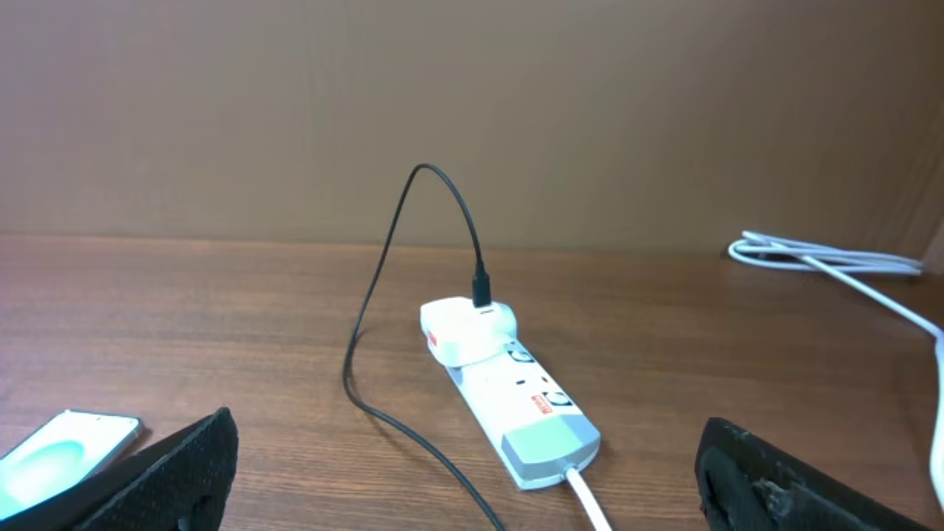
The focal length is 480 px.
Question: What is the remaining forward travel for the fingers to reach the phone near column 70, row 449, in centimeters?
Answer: 16.1 centimeters

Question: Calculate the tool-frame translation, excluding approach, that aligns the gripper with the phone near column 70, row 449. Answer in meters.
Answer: Left 0.265 meters, then down 0.171 meters

